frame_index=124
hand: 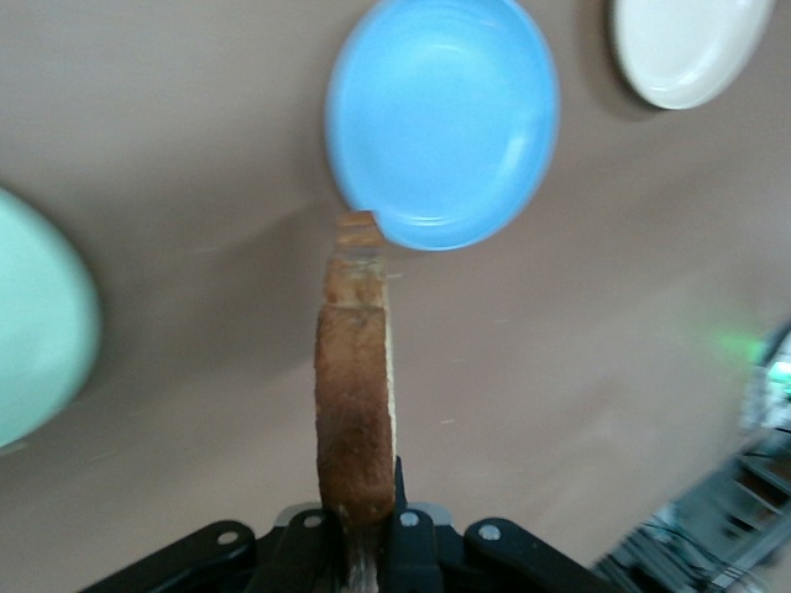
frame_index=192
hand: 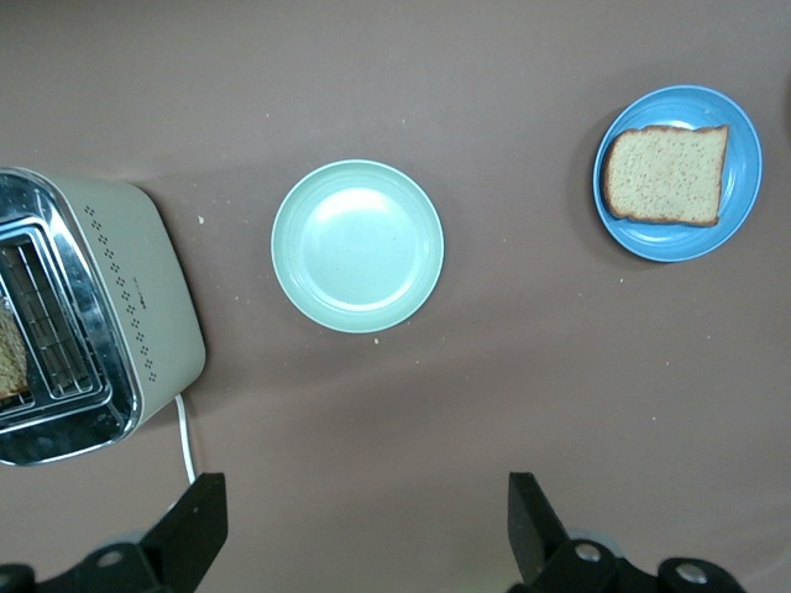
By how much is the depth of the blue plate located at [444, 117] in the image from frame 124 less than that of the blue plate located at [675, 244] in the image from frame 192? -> 18.6 centimeters
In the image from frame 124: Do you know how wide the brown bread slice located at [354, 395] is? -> 1.9 centimeters
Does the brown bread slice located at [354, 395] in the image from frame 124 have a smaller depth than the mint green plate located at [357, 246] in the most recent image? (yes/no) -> Yes
